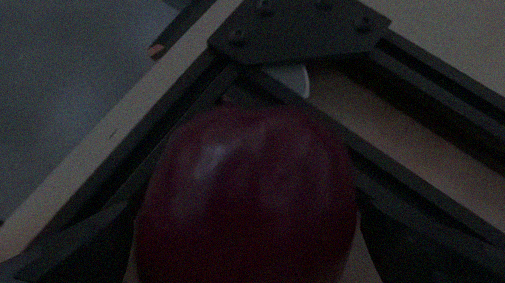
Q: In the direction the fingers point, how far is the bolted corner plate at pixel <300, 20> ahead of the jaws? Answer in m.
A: 0.08 m
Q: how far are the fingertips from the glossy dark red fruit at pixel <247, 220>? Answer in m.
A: 0.02 m
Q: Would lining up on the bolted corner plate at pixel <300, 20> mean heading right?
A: yes
